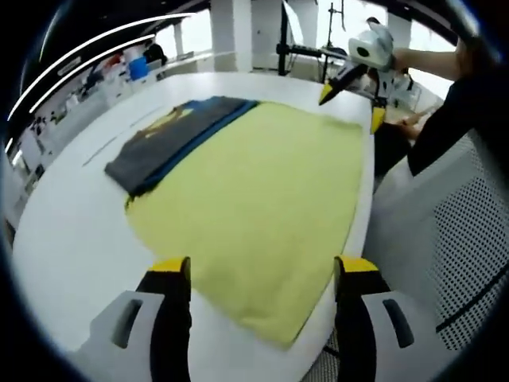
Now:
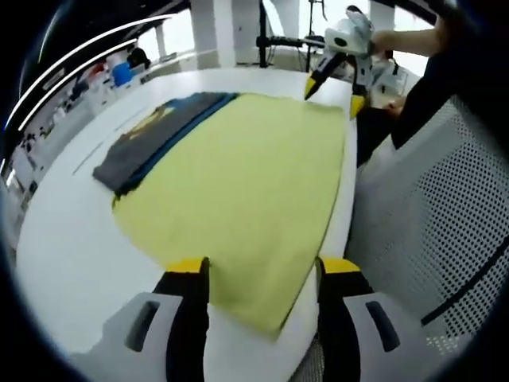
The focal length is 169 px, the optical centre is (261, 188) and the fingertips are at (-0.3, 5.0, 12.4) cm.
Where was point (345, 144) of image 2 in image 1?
[363, 163]
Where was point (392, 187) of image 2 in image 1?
[406, 212]
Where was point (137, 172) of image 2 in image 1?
[154, 174]
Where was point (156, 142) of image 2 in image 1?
[174, 144]
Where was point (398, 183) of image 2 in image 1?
[412, 209]
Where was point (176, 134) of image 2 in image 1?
[195, 139]
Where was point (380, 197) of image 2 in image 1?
[393, 221]
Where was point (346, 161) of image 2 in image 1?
[364, 181]
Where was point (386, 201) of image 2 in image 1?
[400, 225]
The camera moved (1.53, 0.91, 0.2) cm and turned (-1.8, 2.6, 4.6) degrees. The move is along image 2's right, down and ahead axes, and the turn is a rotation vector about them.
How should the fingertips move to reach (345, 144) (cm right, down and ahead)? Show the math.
Same point in image 1: (363, 163)
Lens distortion: too large to triangulate
Depth by eye ≈ 22.8 cm
Right of the camera ≈ 12.8 cm
Down from the camera ≈ -6.7 cm
Offset = (right, down, depth) − fingertips = (12.8, -6.7, 22.8) − (-0.3, 5.0, 12.4) = (13.1, -11.7, 10.4) cm
Would closing now pinch that exact spot? no
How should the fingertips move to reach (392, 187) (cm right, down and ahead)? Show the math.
Same point in image 1: (406, 212)
Lens distortion: too large to triangulate
Depth by eye ≈ 13.7 cm
Right of the camera ≈ 13.6 cm
Down from the camera ≈ -0.1 cm
Offset = (right, down, depth) − fingertips = (13.6, -0.1, 13.7) − (-0.3, 5.0, 12.4) = (13.9, -5.1, 1.3) cm
Would closing now pinch that exact spot? no
